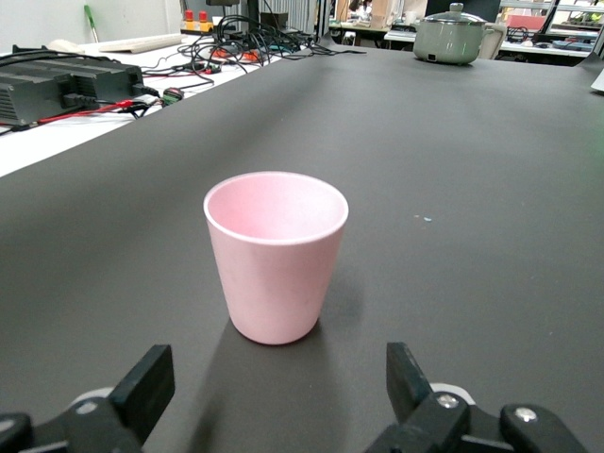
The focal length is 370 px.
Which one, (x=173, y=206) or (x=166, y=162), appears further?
(x=166, y=162)

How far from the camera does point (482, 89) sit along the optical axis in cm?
95.9

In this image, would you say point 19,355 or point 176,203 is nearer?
point 19,355

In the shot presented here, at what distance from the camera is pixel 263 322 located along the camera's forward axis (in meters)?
0.20

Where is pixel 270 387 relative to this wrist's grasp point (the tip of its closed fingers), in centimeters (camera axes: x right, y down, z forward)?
(-0.8, 2.3, 3.3)

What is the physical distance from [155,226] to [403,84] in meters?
0.83

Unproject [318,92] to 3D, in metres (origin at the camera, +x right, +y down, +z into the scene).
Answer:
(0.030, -0.308, 0.813)

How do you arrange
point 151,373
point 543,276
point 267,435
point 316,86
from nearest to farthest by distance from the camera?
point 151,373 < point 267,435 < point 543,276 < point 316,86

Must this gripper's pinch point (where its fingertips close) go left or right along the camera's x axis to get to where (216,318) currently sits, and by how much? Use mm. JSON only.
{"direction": "left", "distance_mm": 47}

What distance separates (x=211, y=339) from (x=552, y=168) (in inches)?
20.01

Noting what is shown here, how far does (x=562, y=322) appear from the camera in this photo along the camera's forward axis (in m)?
0.25

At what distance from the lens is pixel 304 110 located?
67.3cm

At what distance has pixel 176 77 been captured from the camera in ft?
2.90

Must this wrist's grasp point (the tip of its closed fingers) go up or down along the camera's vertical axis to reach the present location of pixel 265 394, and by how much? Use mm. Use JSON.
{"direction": "down", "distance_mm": 25}

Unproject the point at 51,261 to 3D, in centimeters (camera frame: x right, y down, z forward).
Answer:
(-19.1, 2.4, 27.3)

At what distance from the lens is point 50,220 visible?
1.049 ft

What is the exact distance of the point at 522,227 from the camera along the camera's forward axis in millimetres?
356

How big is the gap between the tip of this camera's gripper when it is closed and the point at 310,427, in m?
0.04

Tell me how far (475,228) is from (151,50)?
1.32 m

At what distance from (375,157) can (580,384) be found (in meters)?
0.35

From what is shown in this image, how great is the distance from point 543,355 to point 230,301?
194mm

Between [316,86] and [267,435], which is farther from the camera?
[316,86]

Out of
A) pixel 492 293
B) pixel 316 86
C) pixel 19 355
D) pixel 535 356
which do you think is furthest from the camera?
pixel 316 86

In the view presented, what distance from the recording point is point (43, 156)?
1.466 ft

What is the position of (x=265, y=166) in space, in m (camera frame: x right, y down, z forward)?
(-0.048, -0.078, 0.446)

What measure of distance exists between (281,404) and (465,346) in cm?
12.0

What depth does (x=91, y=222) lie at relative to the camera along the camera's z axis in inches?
12.62
